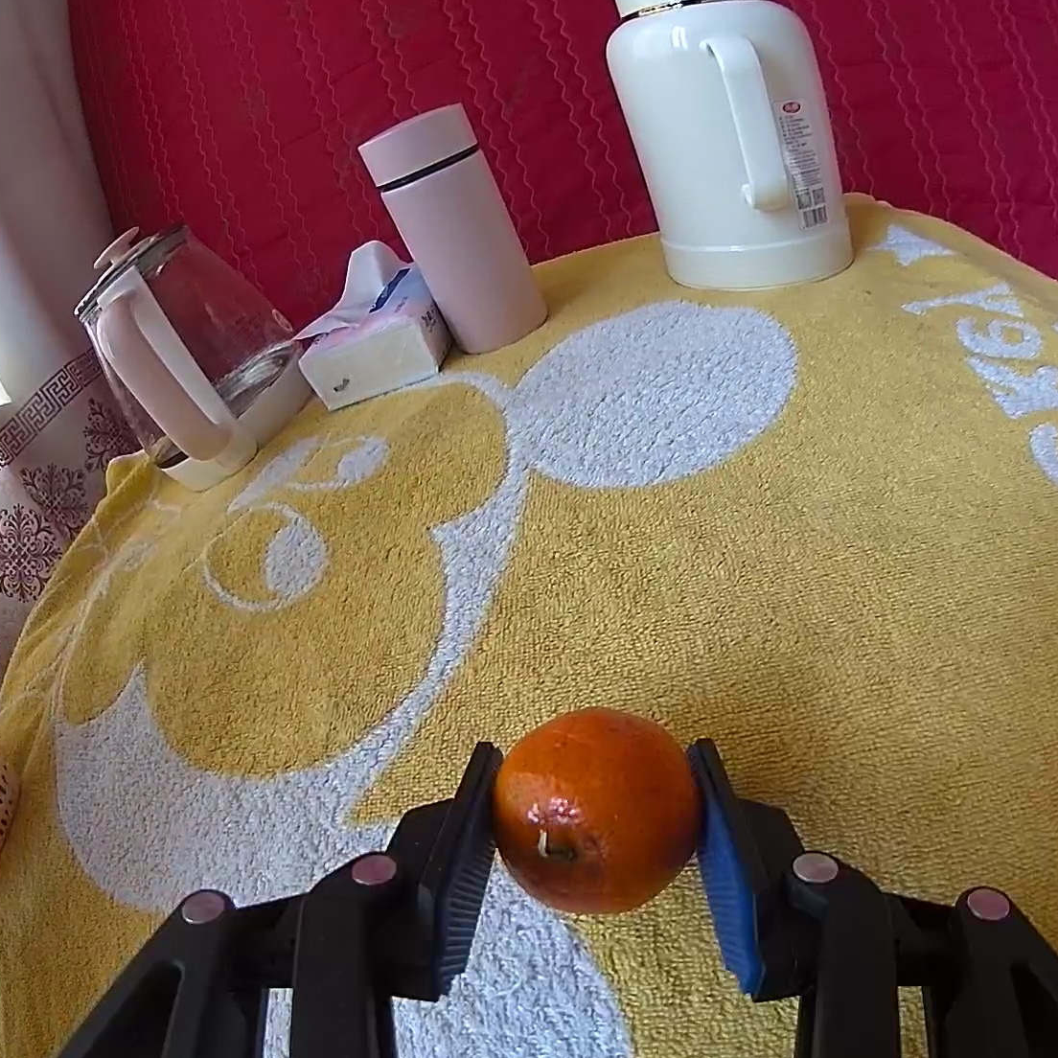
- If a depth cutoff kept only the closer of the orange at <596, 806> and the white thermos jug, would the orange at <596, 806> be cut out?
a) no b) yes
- a
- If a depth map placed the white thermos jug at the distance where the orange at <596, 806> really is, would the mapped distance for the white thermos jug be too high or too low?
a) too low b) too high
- a
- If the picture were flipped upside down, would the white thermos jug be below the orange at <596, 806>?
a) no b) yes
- b
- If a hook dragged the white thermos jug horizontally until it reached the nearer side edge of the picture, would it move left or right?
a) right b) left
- a
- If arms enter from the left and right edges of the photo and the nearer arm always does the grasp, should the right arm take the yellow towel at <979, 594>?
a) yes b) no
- a
